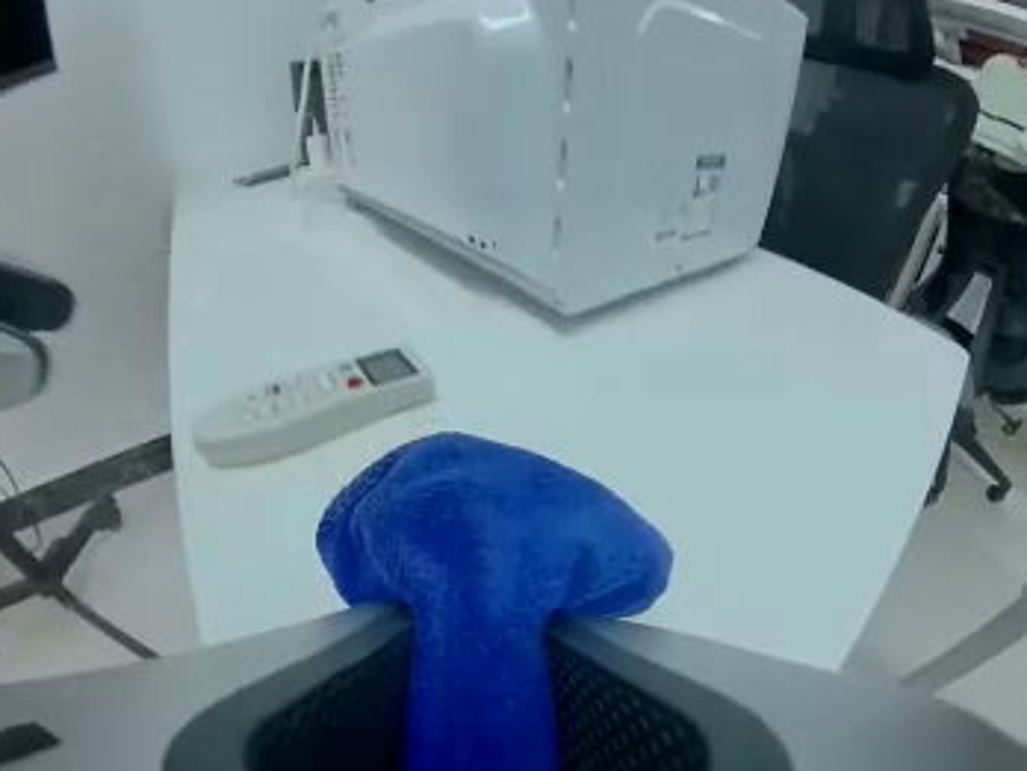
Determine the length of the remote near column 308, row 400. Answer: 5.0 inches
